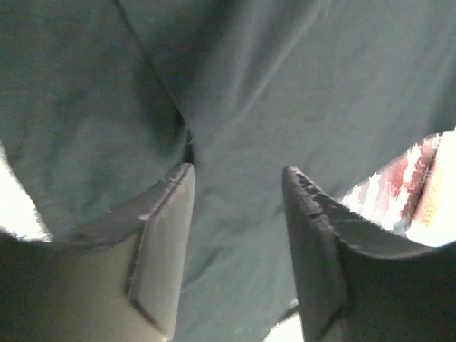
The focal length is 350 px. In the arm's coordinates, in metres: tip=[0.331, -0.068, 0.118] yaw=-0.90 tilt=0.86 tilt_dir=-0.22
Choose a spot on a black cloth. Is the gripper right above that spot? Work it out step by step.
Black cloth: pixel (255, 30)
Spot straight below the gripper: (129, 113)
Gap right in the image ≈ 0.107 m
Gap up in the image ≈ 0.045 m
Image right, in the arm's axes = (cos(yaw), sin(yaw)) = (cos(-0.90), sin(-0.90)) = (0.622, -0.783)
Image up, in the arm's axes = (-sin(yaw), cos(yaw)) = (0.783, 0.622)
Move = gap right · image right + gap up · image up = 0.107 · (0.622, -0.783) + 0.045 · (0.783, 0.622) = (0.102, -0.056) m
Target = tip + move = (0.331, -0.068) + (0.102, -0.056) = (0.433, -0.124) m
Length of the move = √(0.102² + (-0.056)²) = 0.116 m
Lined up (within 0.02 m)? 0.116 ≥ 0.02, so no
